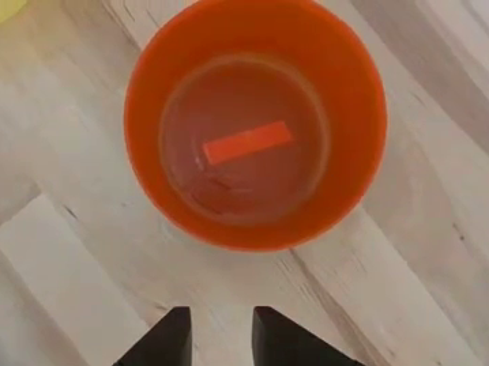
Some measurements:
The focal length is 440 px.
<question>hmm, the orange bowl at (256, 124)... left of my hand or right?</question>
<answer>right</answer>
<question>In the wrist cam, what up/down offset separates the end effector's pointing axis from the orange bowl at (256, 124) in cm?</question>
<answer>up 3.4</answer>
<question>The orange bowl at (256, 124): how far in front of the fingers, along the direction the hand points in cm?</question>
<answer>15.6</answer>
